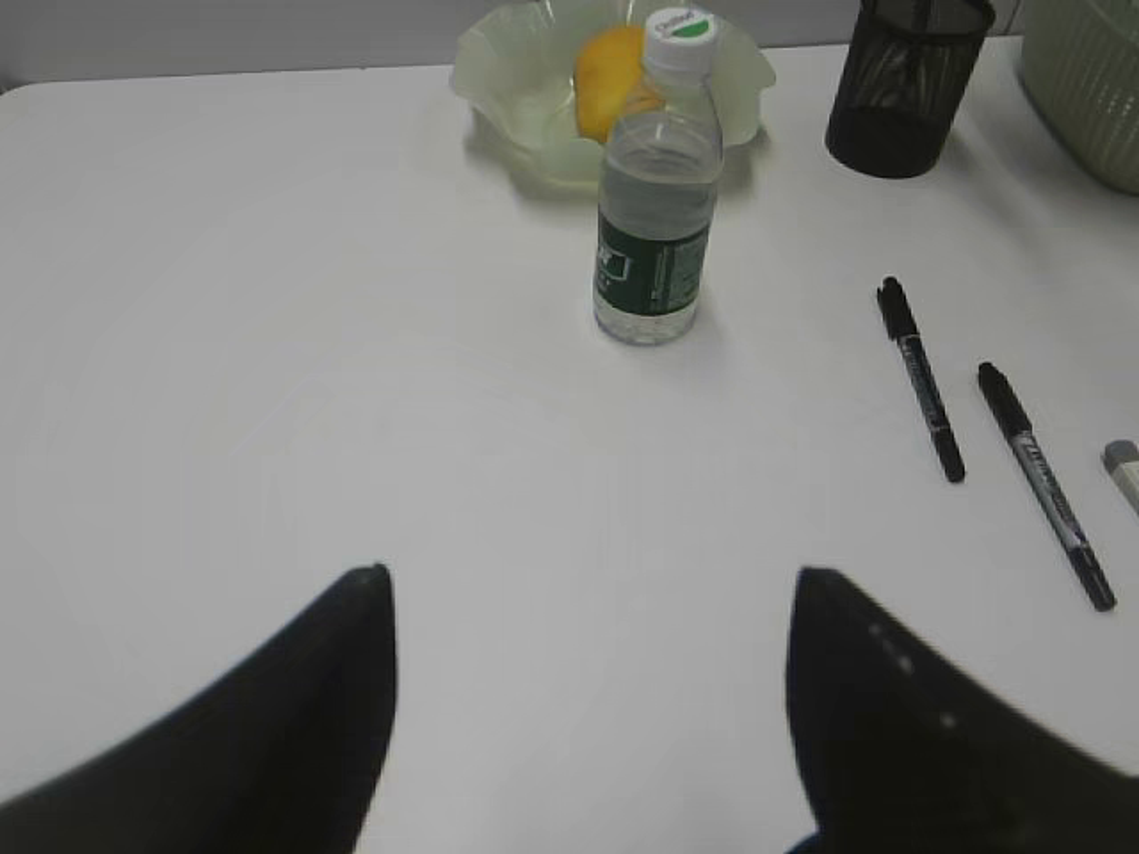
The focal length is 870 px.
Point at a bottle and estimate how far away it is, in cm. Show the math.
Position in the image: (666, 137)
Edge pixels: (604, 167), (715, 183)
Apparent size = sqrt((715 - 604)^2 + (183 - 167)^2) = 112 px
Actual size: about 5.3 cm
Depth = focal length * actual size / apparent size = 870 * 5.3 / 112 = 41.2 cm
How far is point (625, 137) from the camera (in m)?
0.406
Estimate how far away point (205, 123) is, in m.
0.620
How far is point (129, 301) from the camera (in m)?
0.501
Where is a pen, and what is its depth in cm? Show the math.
Position in the image: (1015, 422)
Edge pixels: (983, 363), (1110, 608)
Apparent size = sqrt((1110 - 983)^2 + (608 - 363)^2) = 276 px
Actual size: about 14.2 cm
Depth = focal length * actual size / apparent size = 870 * 14.2 / 276 = 44.8 cm
